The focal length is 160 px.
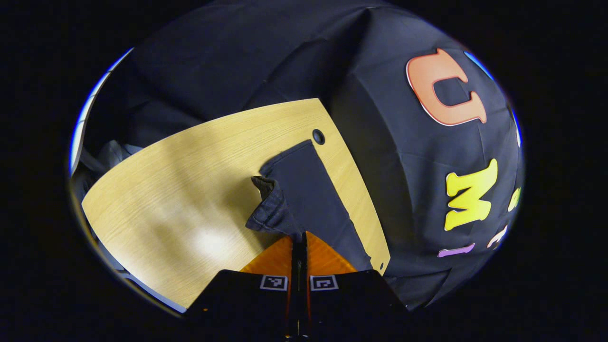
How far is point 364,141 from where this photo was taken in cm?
49.5

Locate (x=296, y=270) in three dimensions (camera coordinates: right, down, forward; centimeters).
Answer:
(-0.4, 7.0, 8.0)

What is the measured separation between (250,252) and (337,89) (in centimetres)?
57.4

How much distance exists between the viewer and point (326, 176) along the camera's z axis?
1.345 ft

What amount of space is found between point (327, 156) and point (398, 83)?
0.360 meters

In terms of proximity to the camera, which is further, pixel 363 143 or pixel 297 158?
pixel 363 143

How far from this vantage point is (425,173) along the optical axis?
0.413 meters

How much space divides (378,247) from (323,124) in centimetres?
66.7

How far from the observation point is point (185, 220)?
16.4cm

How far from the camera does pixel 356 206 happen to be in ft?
1.658

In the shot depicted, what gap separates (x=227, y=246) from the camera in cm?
19.7

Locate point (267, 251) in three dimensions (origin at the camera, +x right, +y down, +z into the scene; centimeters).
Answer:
(-2.7, 6.9, 10.2)

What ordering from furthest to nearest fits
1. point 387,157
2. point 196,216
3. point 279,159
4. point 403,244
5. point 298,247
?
point 403,244 > point 387,157 > point 279,159 > point 196,216 > point 298,247

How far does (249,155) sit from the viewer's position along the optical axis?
10.74 inches

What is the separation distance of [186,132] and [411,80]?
1.906ft

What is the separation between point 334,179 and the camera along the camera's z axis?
1.445 ft

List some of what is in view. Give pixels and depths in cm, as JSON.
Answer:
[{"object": "dark jeans", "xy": [308, 189], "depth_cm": 34.9}, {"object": "pale wooden table", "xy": [180, 189], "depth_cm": 17.2}]

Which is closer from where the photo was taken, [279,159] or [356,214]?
[279,159]
